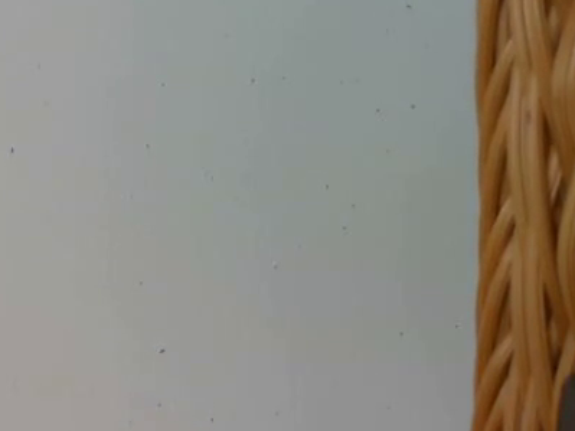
[request] What's the distance from my viewpoint to the spot at pixel (146,251)?
[reply] 25 cm.
[request] 20 cm — is the spot at pixel (212,77) closer than that to the camera?
[reply] No.
[request] What distance is the spot at pixel (267,375) from the camera at?
[reply] 26 cm.
[request] How far from the camera would you say the spot at pixel (286,228) is?
[reply] 27 cm.
[request] Guess how far the spot at pixel (389,375) is from the lens.
[reply] 28 cm.
